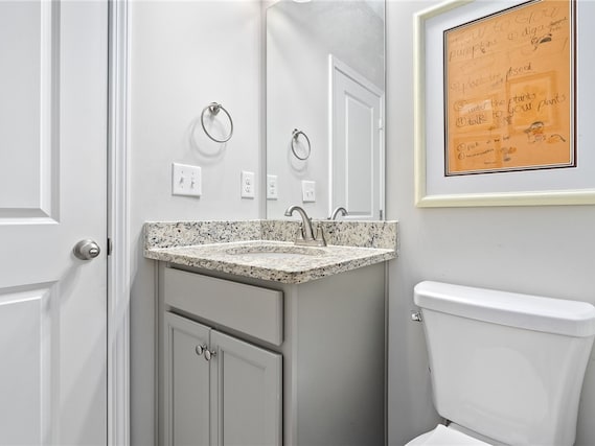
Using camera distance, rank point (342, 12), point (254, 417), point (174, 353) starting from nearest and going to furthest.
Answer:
point (254, 417) → point (174, 353) → point (342, 12)

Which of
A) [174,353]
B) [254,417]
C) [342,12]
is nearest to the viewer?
[254,417]

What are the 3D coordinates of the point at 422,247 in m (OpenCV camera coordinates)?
(0.43, 0.08, 1.13)

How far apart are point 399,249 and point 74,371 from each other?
1.12 meters

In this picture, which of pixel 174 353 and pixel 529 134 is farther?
pixel 174 353

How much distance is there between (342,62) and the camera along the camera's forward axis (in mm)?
1346

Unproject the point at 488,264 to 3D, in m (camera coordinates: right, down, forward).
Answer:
(0.58, 0.13, 1.01)

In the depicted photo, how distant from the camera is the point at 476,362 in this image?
34.5 inches

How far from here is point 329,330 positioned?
0.91m

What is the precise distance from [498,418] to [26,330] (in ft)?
4.22

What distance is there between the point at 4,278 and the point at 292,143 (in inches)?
43.6

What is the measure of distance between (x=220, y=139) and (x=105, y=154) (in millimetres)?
459

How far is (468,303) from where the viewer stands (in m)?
0.87

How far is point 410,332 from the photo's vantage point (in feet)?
3.82

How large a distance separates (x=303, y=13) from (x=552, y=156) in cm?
116

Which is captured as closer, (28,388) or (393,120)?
(28,388)

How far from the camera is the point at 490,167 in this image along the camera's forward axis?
999mm

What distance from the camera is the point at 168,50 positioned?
1.24 metres

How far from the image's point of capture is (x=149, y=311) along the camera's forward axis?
3.94 ft

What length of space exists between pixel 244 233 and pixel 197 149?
1.34 ft

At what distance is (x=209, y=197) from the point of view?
137 centimetres

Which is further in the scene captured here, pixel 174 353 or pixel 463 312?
pixel 174 353

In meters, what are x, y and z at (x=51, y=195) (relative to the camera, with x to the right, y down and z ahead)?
(-0.72, -0.08, 0.98)
